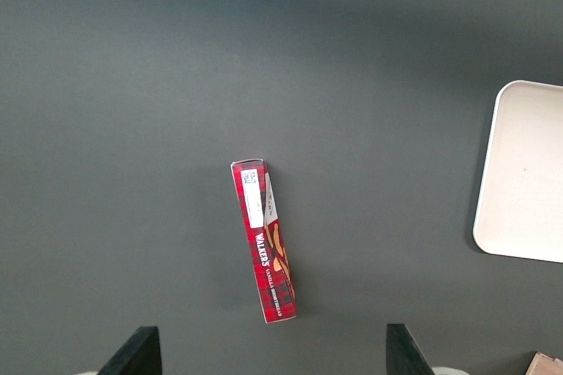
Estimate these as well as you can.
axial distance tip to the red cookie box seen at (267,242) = 13 in.
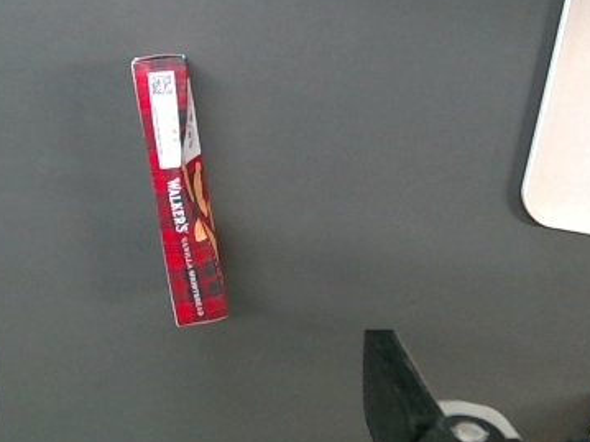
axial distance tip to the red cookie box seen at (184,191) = 13 in.
